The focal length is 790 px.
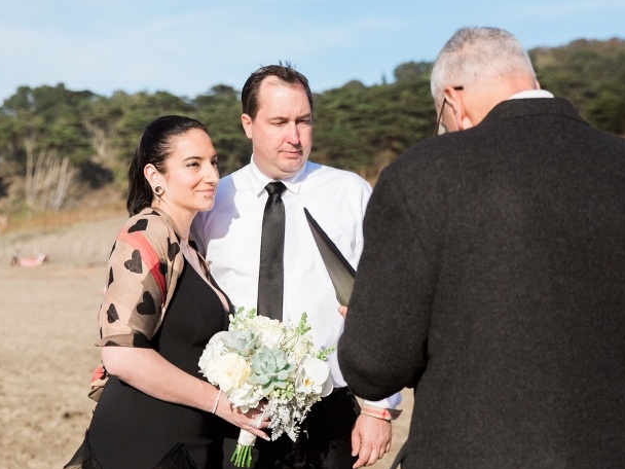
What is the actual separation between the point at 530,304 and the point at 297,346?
1.34 metres

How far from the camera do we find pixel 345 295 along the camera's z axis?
117 inches

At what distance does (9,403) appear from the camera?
1035cm

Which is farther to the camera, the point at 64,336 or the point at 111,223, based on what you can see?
the point at 111,223

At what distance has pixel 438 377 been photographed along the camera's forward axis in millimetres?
2036

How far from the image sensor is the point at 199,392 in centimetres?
304

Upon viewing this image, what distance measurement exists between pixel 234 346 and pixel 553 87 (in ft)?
215

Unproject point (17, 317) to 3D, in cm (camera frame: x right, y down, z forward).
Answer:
(-744, 209, 1977)

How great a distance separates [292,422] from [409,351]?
1.17m

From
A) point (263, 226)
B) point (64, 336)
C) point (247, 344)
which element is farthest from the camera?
point (64, 336)

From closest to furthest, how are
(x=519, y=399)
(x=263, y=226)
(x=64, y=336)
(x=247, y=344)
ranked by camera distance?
(x=519, y=399) → (x=247, y=344) → (x=263, y=226) → (x=64, y=336)

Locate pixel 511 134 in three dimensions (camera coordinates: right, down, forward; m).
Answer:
(0.51, -0.26, 2.02)

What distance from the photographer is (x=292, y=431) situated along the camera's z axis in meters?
3.07

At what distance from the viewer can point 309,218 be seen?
341cm

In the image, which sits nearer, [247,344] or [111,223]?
[247,344]

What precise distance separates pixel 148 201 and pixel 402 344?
1.80 meters

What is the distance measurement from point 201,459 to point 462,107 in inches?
70.9

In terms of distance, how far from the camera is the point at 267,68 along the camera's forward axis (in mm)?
3808

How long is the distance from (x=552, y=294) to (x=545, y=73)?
75736 mm

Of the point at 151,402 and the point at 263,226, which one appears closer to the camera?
the point at 151,402

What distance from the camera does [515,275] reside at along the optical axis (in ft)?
6.34

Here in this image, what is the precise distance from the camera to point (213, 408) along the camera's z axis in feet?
10.1

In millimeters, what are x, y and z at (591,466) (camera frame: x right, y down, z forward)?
(699, 581, 1989)
